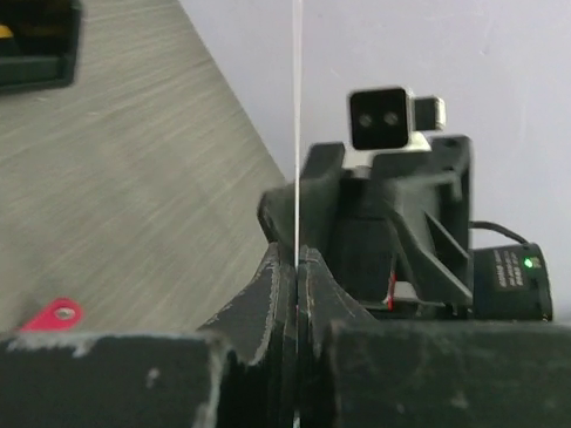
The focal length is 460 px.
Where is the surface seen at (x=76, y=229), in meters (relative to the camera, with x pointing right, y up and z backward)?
(-0.167, -0.012, -0.376)

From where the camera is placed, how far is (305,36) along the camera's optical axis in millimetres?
604

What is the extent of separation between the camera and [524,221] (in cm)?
62.0

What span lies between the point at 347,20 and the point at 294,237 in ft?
1.50

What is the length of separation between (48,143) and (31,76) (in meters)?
0.06

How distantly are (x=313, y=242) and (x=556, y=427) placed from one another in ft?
0.67

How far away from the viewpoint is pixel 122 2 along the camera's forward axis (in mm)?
510

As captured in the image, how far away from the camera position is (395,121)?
29.9cm

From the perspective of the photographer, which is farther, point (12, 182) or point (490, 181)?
point (490, 181)

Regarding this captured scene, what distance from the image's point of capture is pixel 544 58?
0.52m

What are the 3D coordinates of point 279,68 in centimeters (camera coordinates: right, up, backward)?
(-0.8, 20.2, -63.5)

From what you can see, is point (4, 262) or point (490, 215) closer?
point (4, 262)

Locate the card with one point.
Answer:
(297,115)

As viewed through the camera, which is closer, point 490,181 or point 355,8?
point 355,8

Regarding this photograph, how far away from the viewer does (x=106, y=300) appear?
1.231ft

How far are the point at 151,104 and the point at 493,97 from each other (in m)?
0.41

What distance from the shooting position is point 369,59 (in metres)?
0.59

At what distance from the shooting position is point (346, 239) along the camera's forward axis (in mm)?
254
